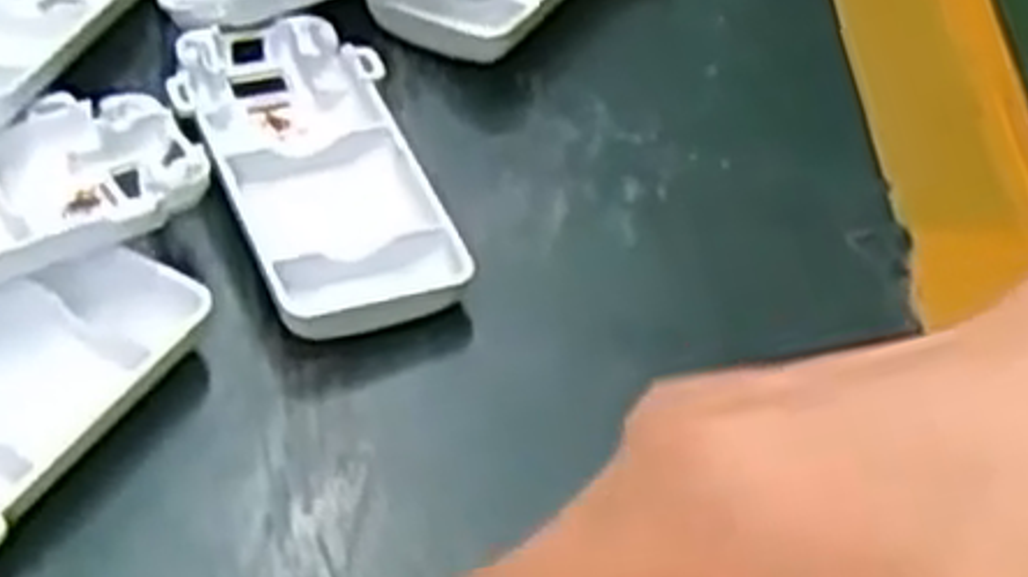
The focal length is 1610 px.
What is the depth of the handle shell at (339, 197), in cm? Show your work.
Opposite edges: (252, 28), (390, 327)
Real size: about 7.8 cm
Size in pixels = sqrt((390 - 252)^2 + (327 - 28)^2) = 329 px
Depth = focal length * real size / size in pixels = 1610 * 7.8 / 329 = 38.2 cm
